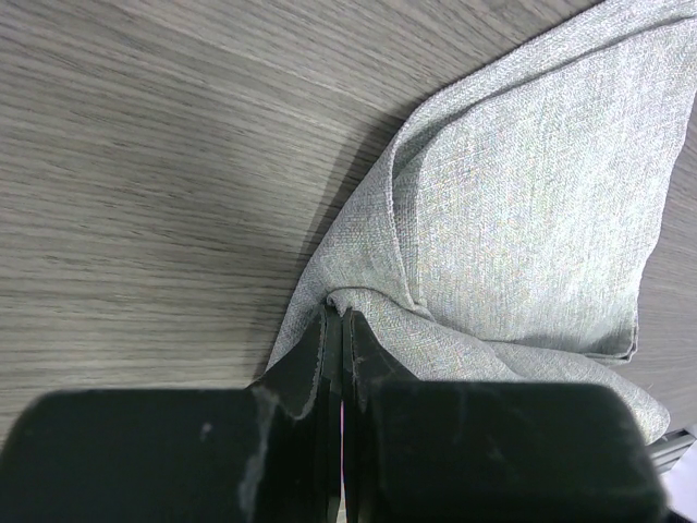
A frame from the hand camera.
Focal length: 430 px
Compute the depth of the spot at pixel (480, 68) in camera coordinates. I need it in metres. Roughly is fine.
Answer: 0.14 m
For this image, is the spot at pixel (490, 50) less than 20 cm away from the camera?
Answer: yep
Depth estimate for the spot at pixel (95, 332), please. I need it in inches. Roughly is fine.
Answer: 5 in
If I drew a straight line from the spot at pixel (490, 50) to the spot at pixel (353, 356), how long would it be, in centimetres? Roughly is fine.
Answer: 11 cm
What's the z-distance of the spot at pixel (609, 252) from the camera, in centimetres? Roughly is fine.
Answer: 23 cm
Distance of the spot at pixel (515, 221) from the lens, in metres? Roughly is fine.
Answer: 0.18 m
